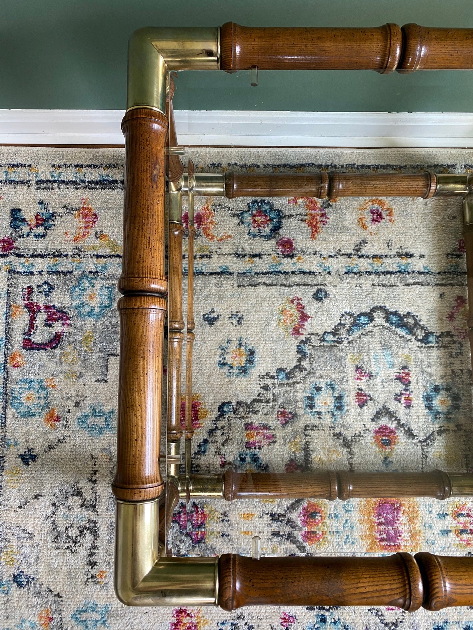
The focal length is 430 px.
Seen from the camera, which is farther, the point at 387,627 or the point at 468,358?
the point at 387,627

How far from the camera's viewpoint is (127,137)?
616 mm

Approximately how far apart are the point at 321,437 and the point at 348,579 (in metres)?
0.19

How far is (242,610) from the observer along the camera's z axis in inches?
32.4

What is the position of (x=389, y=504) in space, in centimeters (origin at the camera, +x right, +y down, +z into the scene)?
(25, 31, 70)

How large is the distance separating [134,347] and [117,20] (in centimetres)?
57

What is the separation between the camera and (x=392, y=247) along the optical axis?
2.37ft

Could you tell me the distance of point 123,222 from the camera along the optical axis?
0.61m

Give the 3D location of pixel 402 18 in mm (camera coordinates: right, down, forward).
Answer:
(273, -488, 713)

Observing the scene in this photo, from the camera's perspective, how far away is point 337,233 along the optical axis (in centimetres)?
73

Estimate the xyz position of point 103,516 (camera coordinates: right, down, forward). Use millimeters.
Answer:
(-261, 396, 853)

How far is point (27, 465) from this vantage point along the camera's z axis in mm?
862

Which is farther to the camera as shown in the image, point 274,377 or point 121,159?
point 121,159

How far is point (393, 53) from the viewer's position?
60 centimetres

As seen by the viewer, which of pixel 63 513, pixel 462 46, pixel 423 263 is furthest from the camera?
pixel 63 513

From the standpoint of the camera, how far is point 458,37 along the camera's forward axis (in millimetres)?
594

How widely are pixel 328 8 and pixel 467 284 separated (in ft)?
1.63

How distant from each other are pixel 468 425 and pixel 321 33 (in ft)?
1.98

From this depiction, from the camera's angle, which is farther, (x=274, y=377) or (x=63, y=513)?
(x=63, y=513)

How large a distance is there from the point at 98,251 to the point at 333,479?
63 centimetres

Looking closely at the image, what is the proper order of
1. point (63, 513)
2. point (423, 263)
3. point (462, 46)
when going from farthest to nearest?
1. point (63, 513)
2. point (423, 263)
3. point (462, 46)

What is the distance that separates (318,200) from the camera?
75cm

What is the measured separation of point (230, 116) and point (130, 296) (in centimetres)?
32
